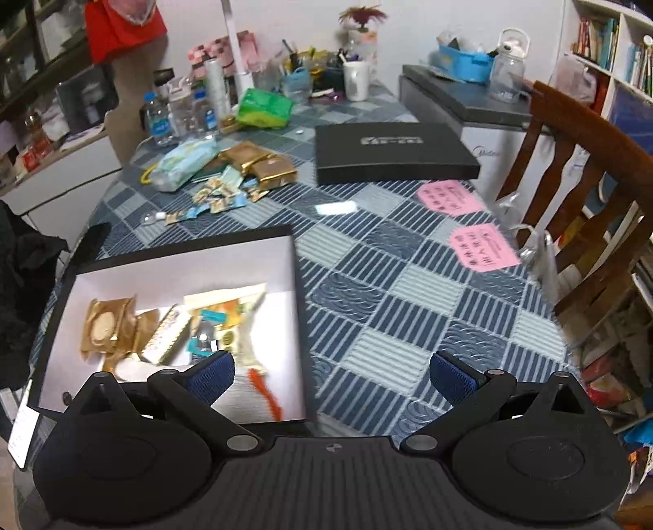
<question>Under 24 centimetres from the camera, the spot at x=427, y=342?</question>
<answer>no</answer>
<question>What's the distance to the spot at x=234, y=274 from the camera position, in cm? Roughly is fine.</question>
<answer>Maybe 34 centimetres.</answer>
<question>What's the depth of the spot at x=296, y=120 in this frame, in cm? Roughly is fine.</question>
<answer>Roughly 74 centimetres from the viewpoint.</answer>
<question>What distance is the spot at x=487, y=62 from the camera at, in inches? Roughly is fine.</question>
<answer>The spot at x=487, y=62 sits about 29 inches away.</answer>
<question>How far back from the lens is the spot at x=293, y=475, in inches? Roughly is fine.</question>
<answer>Close to 2 inches.</answer>
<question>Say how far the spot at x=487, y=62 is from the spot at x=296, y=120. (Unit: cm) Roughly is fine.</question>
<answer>Best guess: 69 centimetres.</answer>
